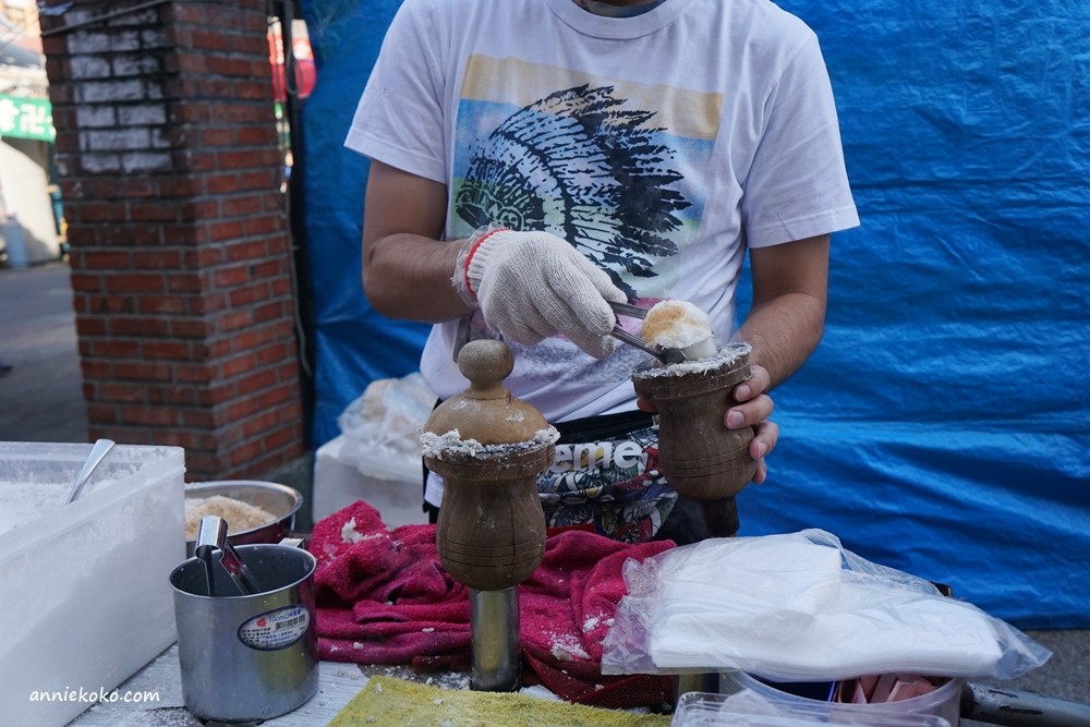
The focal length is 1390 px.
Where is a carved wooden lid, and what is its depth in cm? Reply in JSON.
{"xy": [486, 403], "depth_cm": 110.9}
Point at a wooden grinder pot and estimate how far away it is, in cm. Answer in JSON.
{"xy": [489, 504], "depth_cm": 110.6}
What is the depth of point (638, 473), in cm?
142.7
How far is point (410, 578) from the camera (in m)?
1.329
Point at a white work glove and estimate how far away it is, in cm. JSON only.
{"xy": [536, 289], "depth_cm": 117.9}
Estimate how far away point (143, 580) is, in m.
1.243
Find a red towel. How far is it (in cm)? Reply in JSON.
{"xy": [436, 608], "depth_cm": 128.3}
